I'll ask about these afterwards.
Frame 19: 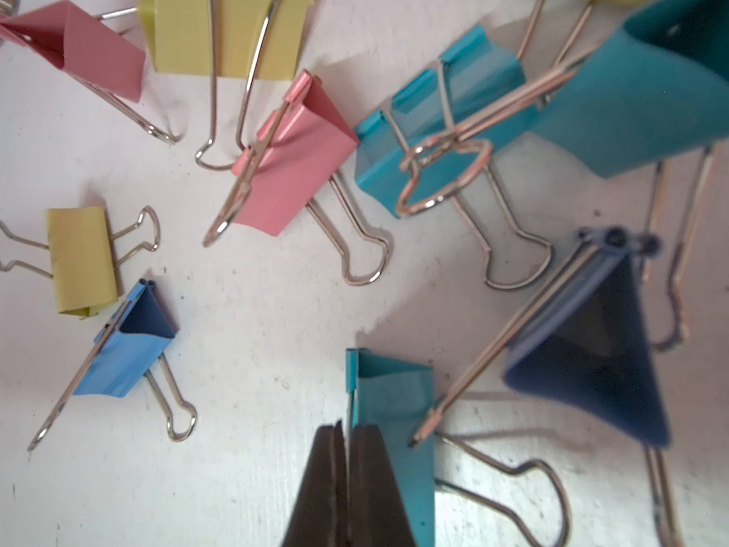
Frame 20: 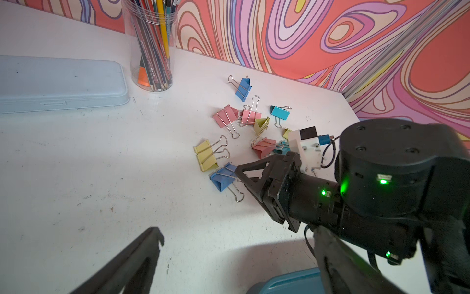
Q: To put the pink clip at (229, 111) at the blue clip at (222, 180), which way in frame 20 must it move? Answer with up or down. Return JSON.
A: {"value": "down"}
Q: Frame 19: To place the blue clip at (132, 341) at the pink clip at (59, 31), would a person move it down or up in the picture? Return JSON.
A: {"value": "up"}
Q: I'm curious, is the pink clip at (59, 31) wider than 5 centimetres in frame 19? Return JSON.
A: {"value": false}
